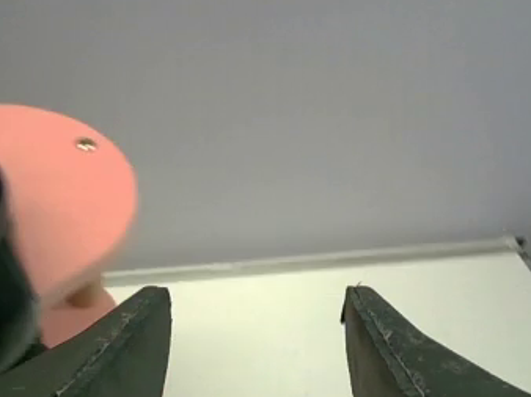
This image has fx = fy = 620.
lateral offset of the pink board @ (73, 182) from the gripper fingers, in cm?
left 12.7 centimetres
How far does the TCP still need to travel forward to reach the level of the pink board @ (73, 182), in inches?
7.4 inches
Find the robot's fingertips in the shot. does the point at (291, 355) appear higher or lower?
lower
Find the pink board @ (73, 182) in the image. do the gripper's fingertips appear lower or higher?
lower
